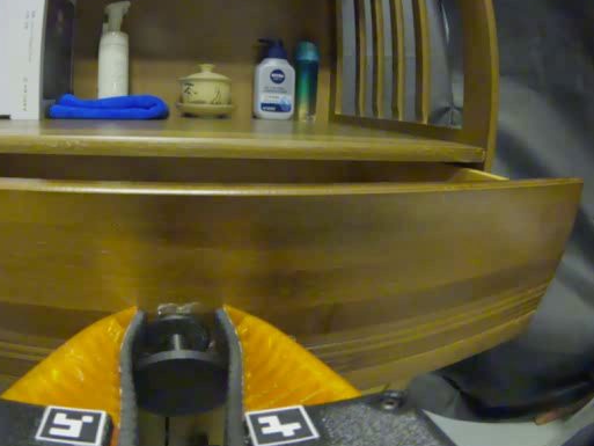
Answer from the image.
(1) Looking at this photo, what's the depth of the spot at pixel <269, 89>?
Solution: 52.3 cm
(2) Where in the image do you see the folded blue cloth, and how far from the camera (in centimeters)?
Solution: <109, 107>, 36.1 cm
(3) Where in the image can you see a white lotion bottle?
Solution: <275, 80>
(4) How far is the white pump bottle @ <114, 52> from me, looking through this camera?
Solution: 41.5 cm
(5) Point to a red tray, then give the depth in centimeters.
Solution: I can't find the red tray in this picture.
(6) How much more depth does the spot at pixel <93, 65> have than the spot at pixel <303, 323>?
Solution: 27.9 cm
